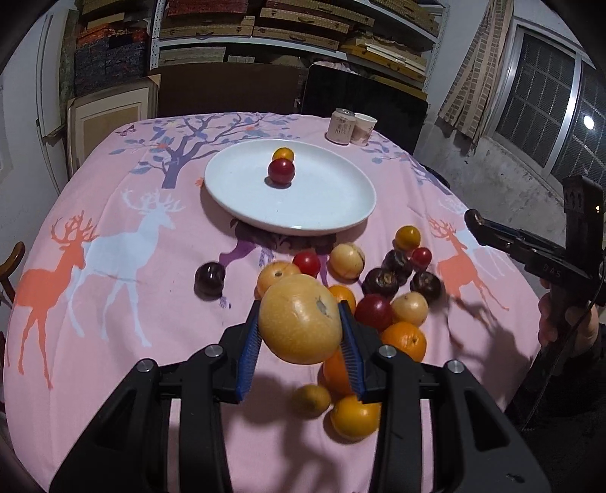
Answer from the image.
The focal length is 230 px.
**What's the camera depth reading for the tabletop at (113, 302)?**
roughly 170mm

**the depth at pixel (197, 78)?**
roughly 945mm

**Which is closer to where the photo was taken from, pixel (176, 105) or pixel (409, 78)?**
pixel (176, 105)

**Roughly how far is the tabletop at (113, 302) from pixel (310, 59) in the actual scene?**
roughly 1617mm

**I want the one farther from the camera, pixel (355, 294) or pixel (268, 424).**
pixel (355, 294)

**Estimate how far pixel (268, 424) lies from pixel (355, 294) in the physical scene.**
roughly 159mm

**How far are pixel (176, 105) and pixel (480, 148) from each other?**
roughly 1930mm

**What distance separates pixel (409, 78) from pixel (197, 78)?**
roughly 1452mm

